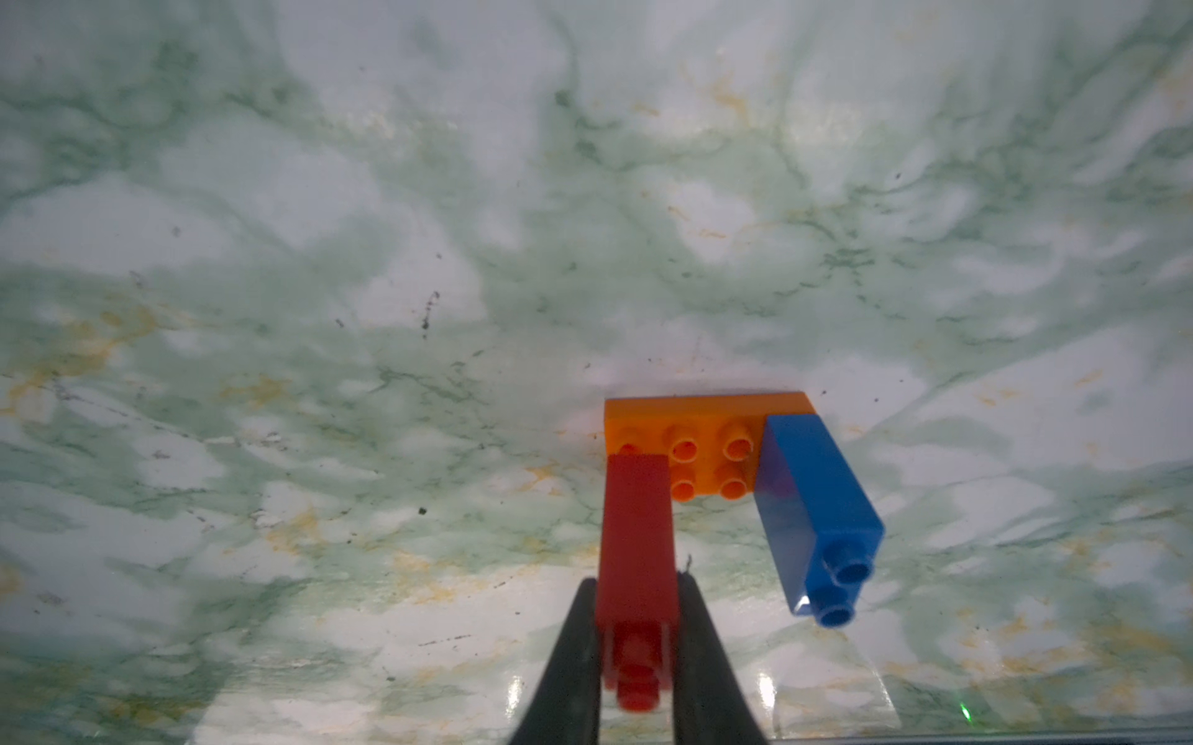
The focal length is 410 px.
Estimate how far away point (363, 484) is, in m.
0.145
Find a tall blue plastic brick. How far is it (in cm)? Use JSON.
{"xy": [822, 523], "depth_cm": 9.3}
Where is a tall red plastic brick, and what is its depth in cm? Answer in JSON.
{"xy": [635, 583], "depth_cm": 7.9}
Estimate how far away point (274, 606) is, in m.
0.178
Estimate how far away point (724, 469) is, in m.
0.128
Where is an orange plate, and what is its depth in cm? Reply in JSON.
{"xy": [706, 430], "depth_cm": 12.3}
